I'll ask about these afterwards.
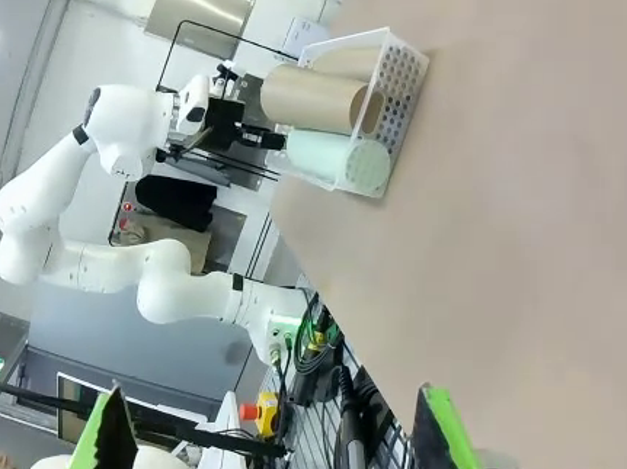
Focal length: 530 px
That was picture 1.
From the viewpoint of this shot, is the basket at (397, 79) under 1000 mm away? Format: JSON {"result": true}
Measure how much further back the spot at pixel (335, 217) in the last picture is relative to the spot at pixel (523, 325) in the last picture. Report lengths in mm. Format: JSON {"result_mm": 465}
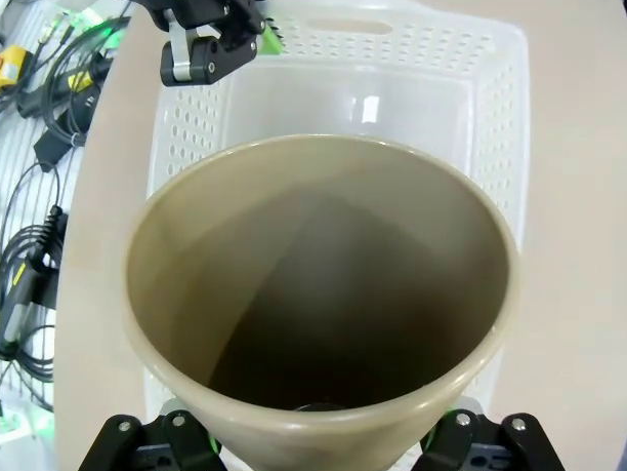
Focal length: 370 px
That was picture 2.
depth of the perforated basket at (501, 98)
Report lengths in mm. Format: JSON {"result_mm": 203}
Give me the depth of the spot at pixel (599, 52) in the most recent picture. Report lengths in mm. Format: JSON {"result_mm": 282}
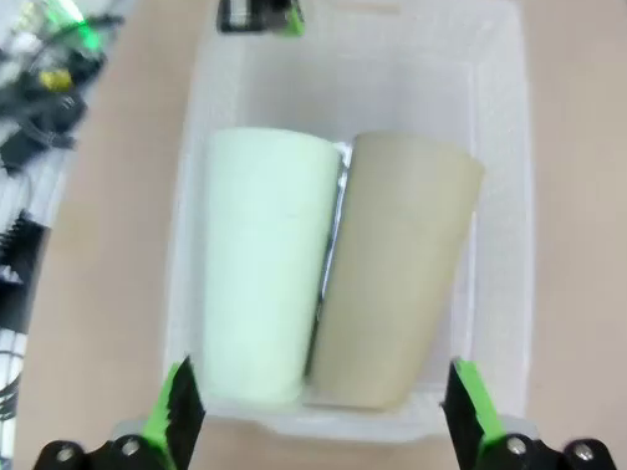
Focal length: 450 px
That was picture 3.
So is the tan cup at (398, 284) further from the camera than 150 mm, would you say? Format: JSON {"result": true}
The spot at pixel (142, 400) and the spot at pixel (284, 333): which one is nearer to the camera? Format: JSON {"result": "spot at pixel (284, 333)"}
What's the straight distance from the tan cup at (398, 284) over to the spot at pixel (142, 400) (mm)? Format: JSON {"result_mm": 211}
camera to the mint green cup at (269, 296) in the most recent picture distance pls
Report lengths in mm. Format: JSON {"result_mm": 244}
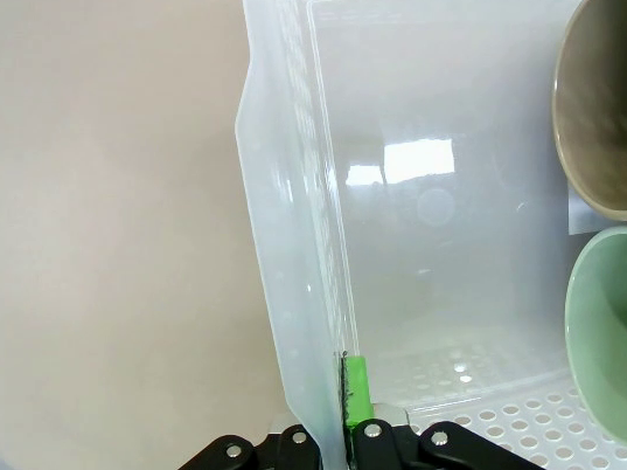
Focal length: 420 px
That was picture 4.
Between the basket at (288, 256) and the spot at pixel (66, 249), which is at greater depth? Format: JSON {"result": "spot at pixel (66, 249)"}
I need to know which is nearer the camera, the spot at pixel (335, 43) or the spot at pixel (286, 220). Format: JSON {"result": "spot at pixel (286, 220)"}
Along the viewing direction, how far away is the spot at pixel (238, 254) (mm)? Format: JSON {"result_mm": 225}
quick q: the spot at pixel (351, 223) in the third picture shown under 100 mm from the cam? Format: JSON {"result": false}
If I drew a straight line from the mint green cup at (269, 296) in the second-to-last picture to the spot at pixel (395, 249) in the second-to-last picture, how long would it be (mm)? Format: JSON {"result_mm": 73}
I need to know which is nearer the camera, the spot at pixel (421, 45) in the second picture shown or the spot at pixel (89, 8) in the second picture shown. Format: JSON {"result": "spot at pixel (421, 45) in the second picture shown"}
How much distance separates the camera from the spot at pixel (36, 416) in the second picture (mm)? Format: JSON {"result_mm": 425}
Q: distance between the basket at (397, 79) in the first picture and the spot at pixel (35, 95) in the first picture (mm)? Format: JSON {"result_mm": 4133}
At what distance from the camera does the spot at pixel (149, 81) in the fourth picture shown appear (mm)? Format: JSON {"result_mm": 216}
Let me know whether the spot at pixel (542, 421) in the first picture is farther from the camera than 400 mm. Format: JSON {"result": false}
